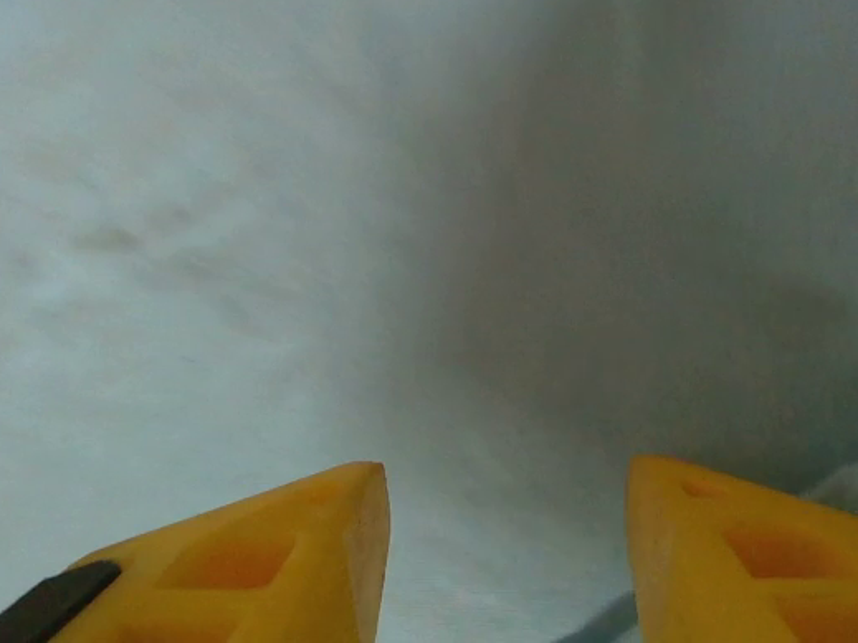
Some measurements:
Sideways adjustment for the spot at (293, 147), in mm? Left 43 millimeters.
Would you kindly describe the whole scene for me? Two yellow-orange gripper fingers reach in from the bottom corners, with an open gap between them. Behind them is a blurry, pale grey-white surface, with a broad darker shadow on the right. A grey strip or fold is partly visible near the lower right.
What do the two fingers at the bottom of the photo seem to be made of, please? They seem to be made of moulded or printed plastic, or a similar rubbery material.
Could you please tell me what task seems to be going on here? The gripper seems to be positioned over a pale surface with nothing between its fingers, but the exact task isn't clear.
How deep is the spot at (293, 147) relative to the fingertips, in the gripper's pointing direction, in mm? Approx. 61 millimeters.
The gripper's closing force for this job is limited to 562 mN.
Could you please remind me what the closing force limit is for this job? 562 mN
